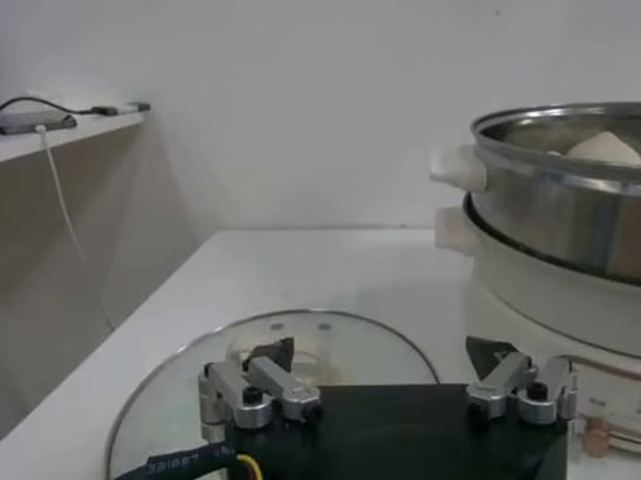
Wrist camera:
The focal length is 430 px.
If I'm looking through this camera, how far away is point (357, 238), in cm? 70.1 centimeters.
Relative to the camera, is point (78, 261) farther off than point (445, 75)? Yep.
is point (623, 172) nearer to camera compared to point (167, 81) Yep.
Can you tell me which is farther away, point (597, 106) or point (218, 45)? Point (218, 45).
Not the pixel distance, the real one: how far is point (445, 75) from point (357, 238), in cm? 28.3 centimeters.
